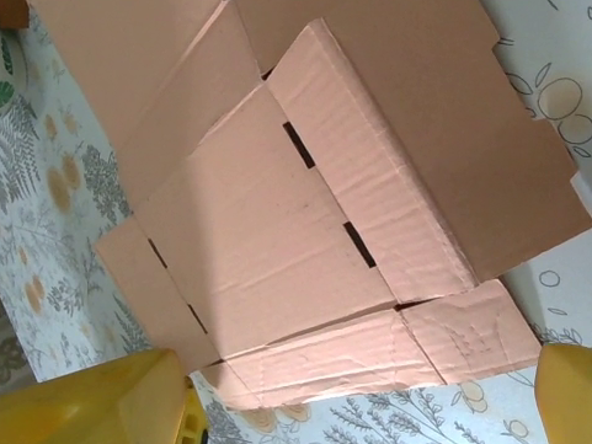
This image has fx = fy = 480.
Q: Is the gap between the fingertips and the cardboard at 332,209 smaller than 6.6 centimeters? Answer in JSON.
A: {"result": false}
